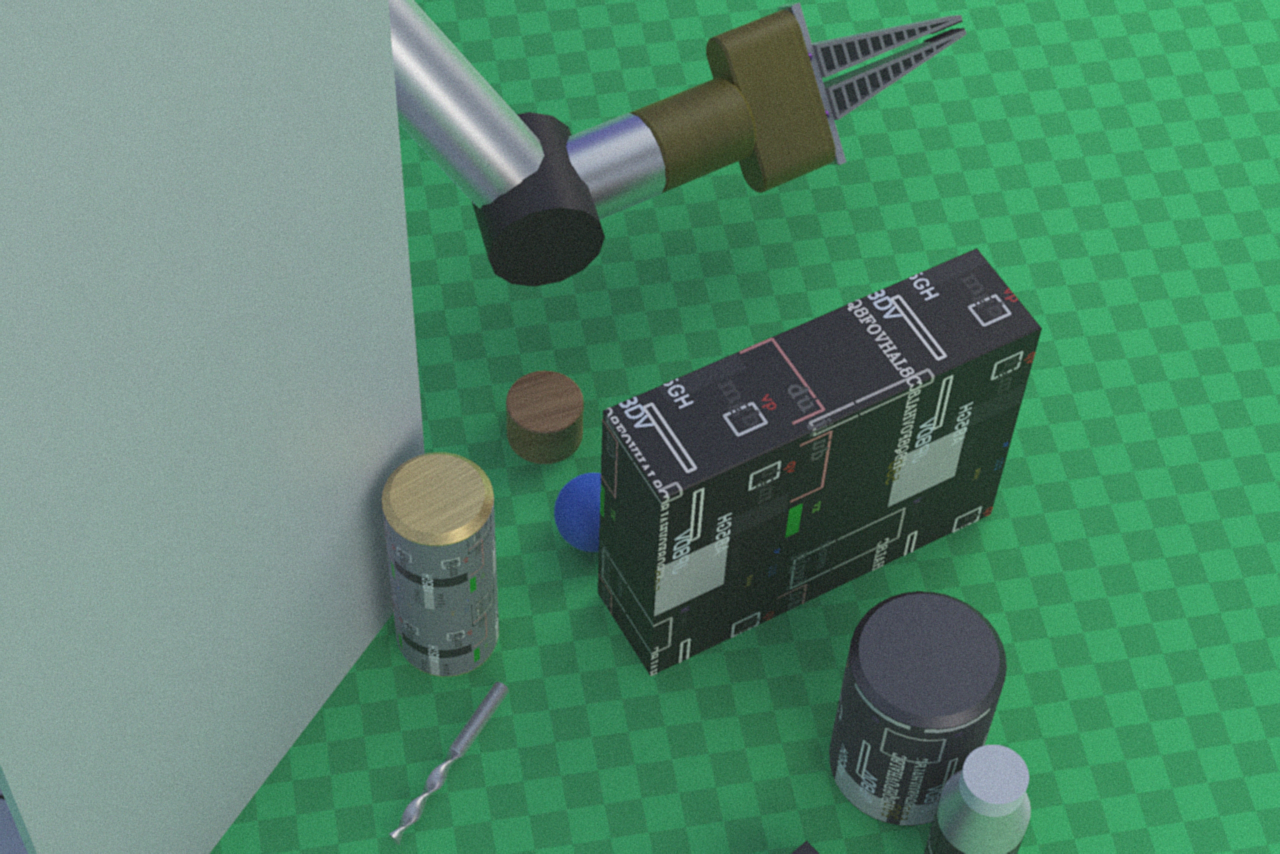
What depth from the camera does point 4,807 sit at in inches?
45.94

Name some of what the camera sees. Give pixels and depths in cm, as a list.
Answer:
- cylinder (544, 417): 128.1 cm

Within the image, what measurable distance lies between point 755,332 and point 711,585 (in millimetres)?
222

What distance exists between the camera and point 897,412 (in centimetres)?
114.4

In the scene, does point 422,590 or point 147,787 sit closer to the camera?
point 147,787

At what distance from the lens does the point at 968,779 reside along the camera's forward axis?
3.540ft

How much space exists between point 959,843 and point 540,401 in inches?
13.53

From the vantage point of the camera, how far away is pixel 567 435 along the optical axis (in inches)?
50.61

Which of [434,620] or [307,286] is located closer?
[307,286]

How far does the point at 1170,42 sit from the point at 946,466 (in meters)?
0.426

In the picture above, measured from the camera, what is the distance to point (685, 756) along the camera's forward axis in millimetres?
1201

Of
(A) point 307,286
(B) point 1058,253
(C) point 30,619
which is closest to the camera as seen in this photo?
(C) point 30,619

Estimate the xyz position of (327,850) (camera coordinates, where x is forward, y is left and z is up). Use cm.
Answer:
(116.6, 15.3, -20.8)

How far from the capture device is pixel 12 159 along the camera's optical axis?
0.746 meters

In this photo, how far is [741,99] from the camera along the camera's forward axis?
1304mm

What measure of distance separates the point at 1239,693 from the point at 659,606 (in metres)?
0.311

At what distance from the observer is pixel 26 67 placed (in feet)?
2.396

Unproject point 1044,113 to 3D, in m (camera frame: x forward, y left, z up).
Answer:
(1.462, -0.249, 0.193)
